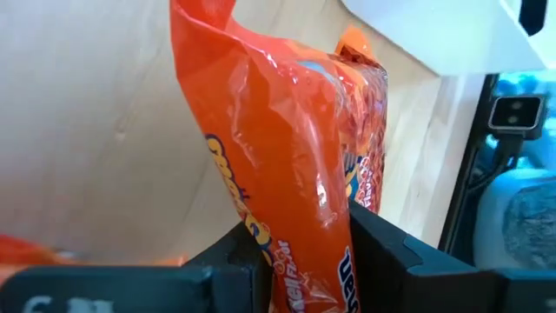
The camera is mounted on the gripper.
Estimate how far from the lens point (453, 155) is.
~318 mm
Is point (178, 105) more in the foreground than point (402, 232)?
No
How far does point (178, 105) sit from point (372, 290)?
~117 mm
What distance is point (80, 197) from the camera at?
~118 mm
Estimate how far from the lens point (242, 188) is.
~64 mm
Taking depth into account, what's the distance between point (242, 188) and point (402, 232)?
~45 mm
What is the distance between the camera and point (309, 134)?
~60 mm
